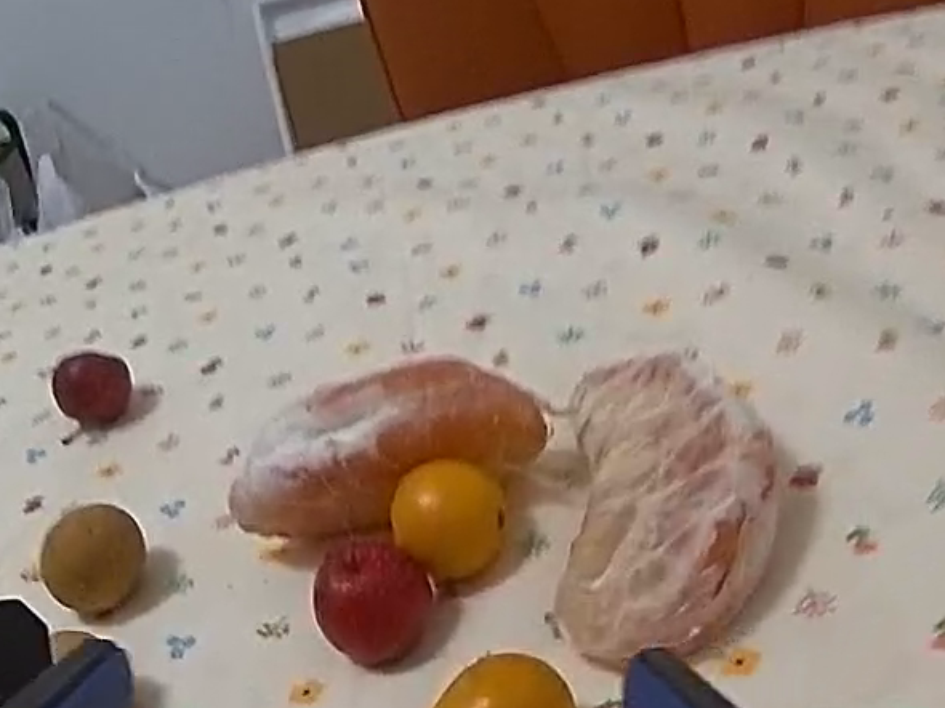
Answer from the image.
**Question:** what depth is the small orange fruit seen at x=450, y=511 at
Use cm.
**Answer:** 24.9 centimetres

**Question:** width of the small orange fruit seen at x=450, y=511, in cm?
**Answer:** 2.4 centimetres

